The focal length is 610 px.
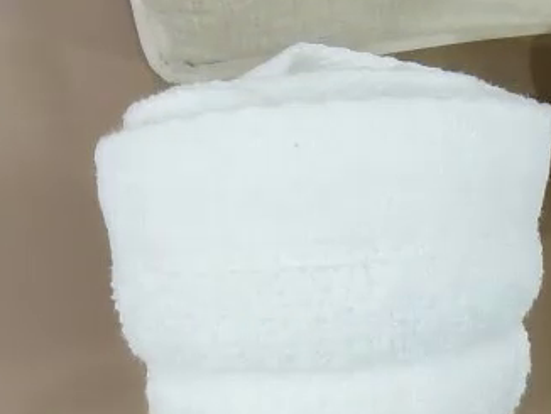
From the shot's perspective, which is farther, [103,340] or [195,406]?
[103,340]

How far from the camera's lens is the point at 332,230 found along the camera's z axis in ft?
0.25

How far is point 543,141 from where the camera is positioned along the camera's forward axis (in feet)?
0.28

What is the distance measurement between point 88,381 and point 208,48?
15.7cm

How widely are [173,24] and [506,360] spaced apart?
144mm

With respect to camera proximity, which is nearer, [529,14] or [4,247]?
[529,14]

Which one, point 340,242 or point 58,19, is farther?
point 58,19

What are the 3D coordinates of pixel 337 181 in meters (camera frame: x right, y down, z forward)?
(0.007, -0.003, 0.075)

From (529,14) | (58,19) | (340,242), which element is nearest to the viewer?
(340,242)

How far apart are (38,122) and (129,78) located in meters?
0.04

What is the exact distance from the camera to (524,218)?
8.3 cm

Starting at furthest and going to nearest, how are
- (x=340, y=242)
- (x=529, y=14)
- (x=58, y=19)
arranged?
(x=58, y=19), (x=529, y=14), (x=340, y=242)

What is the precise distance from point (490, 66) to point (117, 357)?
0.717 ft

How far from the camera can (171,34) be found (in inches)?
7.96

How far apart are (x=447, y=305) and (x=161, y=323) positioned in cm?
4.0

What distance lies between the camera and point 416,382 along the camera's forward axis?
0.259ft

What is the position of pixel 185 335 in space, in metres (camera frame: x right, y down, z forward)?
(-0.013, 0.018, 0.083)

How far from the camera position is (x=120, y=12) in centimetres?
26.1

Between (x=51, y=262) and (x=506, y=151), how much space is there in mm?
228

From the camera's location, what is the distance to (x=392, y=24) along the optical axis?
8.43 inches

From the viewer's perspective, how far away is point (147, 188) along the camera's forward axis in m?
0.08

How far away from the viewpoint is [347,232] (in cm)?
7.5

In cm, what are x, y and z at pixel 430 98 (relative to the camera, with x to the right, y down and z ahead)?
(1.9, -1.4, 7.5)
